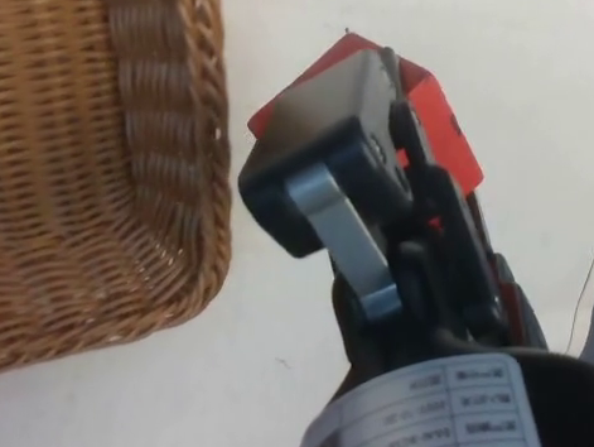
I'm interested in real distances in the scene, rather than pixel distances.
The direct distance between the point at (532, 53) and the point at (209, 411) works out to two hundred ninety-three millimetres.
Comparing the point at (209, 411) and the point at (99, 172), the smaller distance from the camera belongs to the point at (99, 172).
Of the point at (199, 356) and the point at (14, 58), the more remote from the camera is the point at (199, 356).
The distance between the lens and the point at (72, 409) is four hundred twenty-eight millimetres.
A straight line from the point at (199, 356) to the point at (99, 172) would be one hundred forty-five millimetres long.
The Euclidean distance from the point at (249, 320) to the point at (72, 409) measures one hundred ten millimetres.
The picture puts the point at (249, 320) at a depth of four hundred fifty-seven millimetres.
